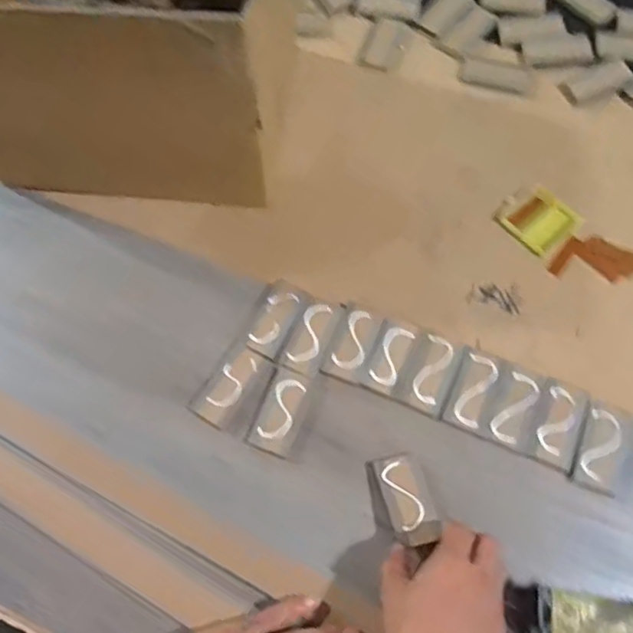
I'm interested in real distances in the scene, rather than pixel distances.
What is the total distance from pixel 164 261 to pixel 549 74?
52.0cm

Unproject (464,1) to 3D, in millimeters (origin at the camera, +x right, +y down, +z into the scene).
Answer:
(194, -412, 804)

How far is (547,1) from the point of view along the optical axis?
796 mm

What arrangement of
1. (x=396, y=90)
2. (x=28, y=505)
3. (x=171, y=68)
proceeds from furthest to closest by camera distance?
1. (x=396, y=90)
2. (x=28, y=505)
3. (x=171, y=68)

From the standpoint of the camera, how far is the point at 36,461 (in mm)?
686

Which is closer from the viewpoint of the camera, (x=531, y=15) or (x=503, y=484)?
(x=503, y=484)

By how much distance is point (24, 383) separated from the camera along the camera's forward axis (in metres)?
0.671

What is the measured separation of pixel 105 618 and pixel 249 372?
315 millimetres

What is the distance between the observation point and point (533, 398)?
1.912 feet

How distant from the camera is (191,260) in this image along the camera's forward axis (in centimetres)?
70.8

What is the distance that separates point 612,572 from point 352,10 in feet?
2.321

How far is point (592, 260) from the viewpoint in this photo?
25.96 inches

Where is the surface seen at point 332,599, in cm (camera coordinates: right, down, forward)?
(1.3, 23.7, 51.4)

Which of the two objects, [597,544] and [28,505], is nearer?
[597,544]

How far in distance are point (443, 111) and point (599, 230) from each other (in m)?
0.231

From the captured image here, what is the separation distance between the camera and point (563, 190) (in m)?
0.692

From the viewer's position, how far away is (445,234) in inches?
26.18

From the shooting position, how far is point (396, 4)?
80.5 cm

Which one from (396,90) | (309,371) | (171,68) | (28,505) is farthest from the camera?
(396,90)

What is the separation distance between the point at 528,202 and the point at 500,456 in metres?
0.287

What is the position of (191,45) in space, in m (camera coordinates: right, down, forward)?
(-0.100, -0.217, 0.491)

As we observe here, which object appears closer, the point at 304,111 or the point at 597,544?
the point at 597,544

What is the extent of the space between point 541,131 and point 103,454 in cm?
63.2
